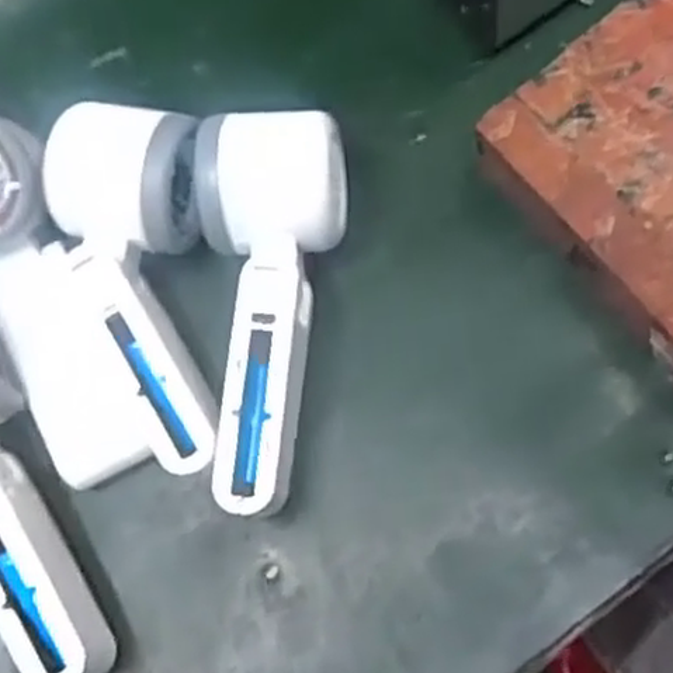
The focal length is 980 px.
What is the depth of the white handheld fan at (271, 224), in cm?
41.0
